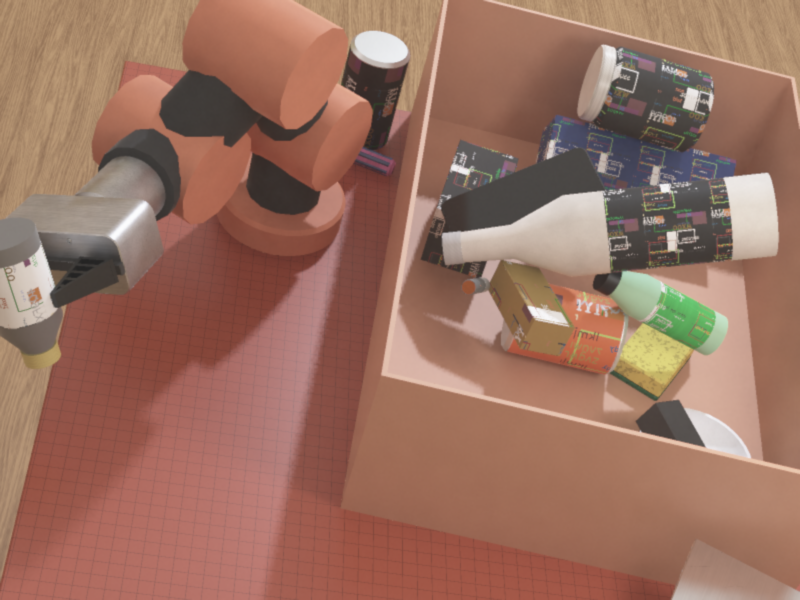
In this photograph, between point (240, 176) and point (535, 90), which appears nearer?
point (240, 176)

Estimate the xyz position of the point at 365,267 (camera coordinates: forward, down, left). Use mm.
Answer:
(1471, -33, 35)

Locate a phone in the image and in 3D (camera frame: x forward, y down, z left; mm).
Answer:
[522, 192], at (1422, -106, -121)

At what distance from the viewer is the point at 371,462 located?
3.926 feet

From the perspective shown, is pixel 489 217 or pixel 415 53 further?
pixel 415 53

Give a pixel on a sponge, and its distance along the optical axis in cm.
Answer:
(651, 361), 141.9 cm

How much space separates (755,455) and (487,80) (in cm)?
52.9

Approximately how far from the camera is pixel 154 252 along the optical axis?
120.5 centimetres

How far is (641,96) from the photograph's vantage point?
149.5 centimetres

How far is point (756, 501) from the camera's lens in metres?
1.18

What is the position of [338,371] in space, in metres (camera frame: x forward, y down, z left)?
(1.357, 0.067, 0.058)

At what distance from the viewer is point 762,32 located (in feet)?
11.47

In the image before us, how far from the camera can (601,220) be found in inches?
51.03

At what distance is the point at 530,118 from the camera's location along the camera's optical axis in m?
1.67

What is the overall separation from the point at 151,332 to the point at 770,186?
0.58 meters

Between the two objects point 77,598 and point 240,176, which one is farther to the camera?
point 240,176

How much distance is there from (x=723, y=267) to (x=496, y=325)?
1.012 feet

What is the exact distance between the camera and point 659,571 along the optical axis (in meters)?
1.25

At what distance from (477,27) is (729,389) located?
48.4cm
